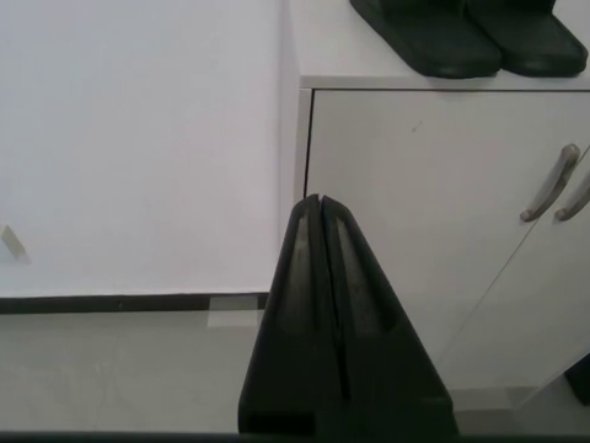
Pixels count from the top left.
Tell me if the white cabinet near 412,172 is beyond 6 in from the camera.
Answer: yep
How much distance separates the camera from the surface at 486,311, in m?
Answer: 0.51 m
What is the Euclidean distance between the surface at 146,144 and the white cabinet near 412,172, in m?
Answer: 0.43 m
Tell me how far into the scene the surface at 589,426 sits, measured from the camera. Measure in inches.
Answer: 32 in
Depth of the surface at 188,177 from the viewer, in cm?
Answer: 65 cm
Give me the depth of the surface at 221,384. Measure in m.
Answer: 0.82 m
